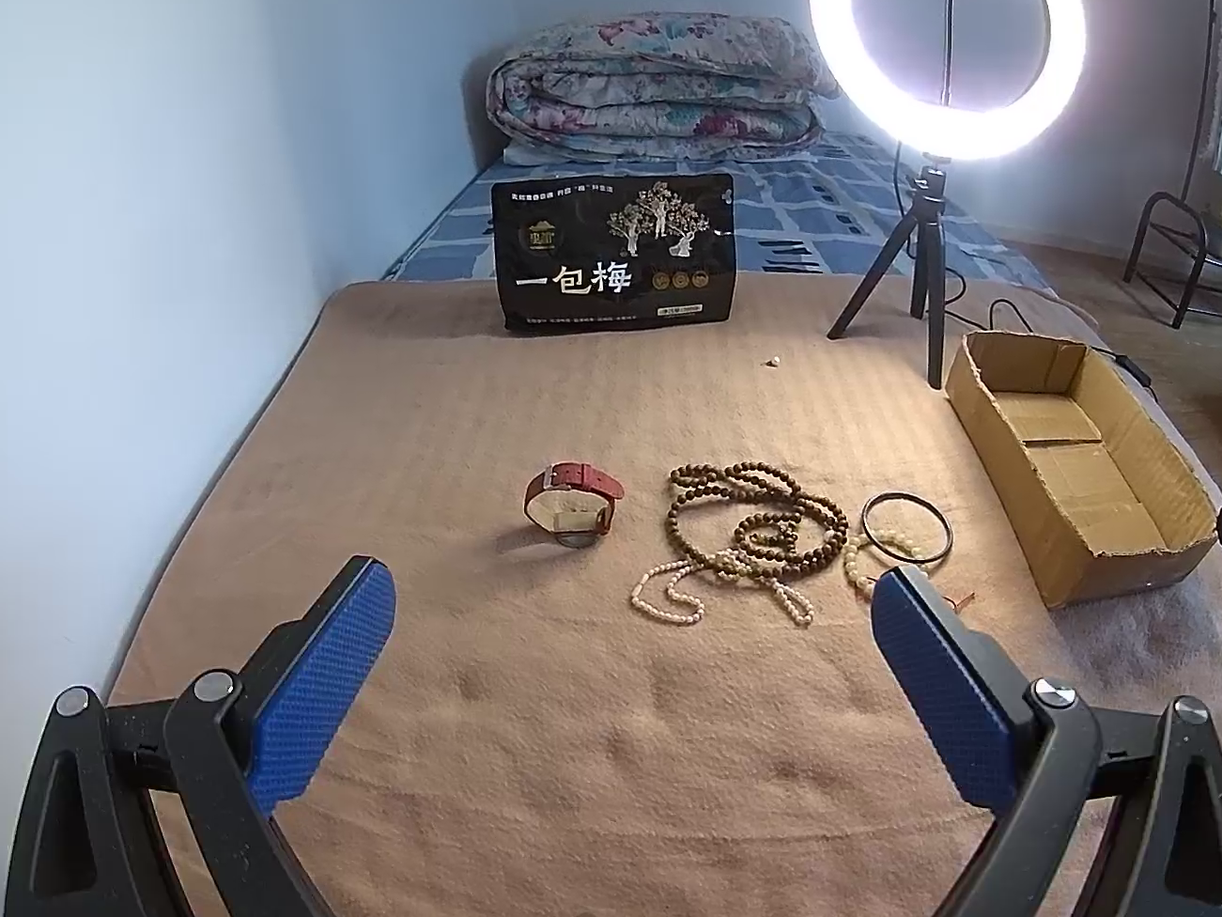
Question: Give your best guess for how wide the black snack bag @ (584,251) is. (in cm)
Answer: 14.8 centimeters.

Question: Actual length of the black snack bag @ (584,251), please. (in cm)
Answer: 23.1 centimeters.

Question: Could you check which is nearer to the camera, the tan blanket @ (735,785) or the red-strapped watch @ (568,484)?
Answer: The tan blanket.

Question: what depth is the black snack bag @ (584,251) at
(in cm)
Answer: 53.8 centimeters.

